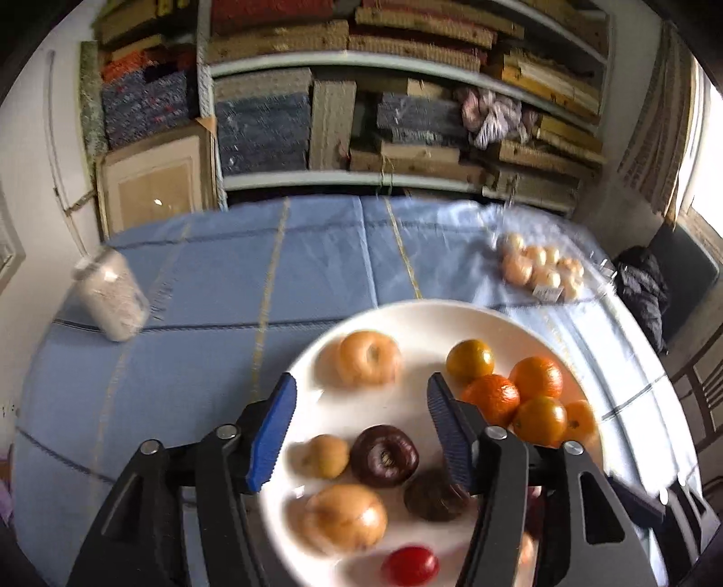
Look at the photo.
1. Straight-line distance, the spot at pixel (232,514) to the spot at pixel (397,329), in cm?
~19.2cm.
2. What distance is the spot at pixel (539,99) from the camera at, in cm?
~78.7cm.
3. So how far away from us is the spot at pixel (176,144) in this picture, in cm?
~76.1cm.
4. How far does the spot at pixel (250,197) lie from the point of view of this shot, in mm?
~1094mm.
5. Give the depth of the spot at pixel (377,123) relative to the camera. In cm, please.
~92.6cm.
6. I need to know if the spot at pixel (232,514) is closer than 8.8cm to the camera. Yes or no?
Yes.
